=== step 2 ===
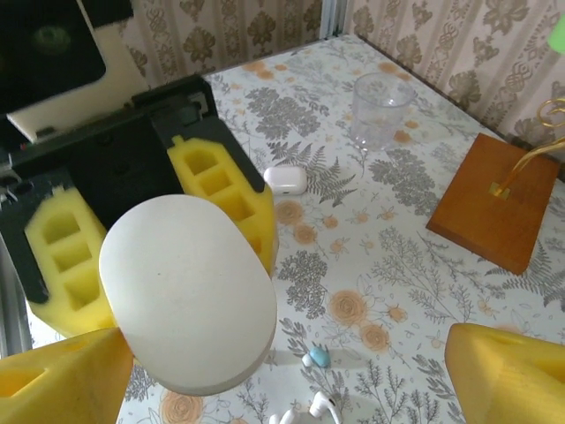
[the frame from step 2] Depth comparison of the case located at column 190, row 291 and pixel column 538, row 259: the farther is pixel column 538, row 259.
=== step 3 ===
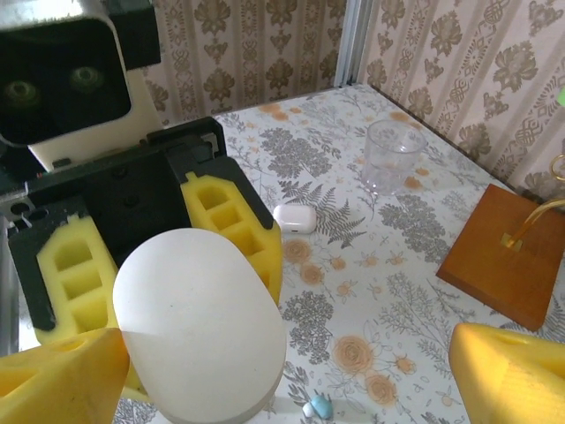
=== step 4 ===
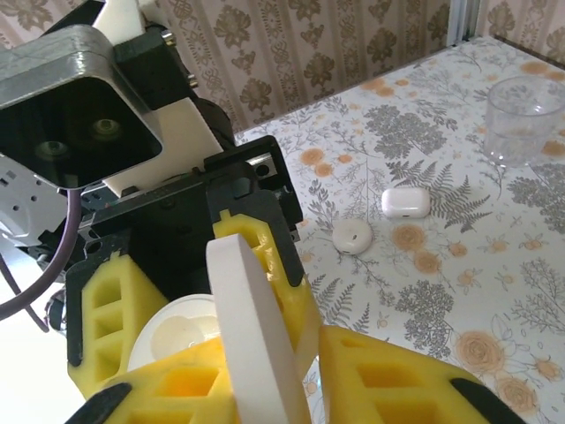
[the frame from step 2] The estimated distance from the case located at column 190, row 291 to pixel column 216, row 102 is 568mm.
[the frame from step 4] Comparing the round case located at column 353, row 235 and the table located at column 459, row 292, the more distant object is the round case.
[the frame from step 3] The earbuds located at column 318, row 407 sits 317mm from the camera.
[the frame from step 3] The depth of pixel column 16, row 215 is 128mm.
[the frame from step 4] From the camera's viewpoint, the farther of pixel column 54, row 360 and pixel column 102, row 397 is pixel column 54, row 360.
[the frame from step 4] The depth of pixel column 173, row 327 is 103mm.
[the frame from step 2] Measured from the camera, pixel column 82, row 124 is 144mm away.
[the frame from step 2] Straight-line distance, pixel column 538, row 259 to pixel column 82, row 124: 500mm.
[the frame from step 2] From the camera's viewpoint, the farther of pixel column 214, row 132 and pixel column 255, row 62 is pixel column 255, row 62.
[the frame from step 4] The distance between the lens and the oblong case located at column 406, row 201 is 437mm.
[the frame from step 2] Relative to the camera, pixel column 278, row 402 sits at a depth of 327mm.
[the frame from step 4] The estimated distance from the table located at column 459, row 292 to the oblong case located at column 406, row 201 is 126mm.
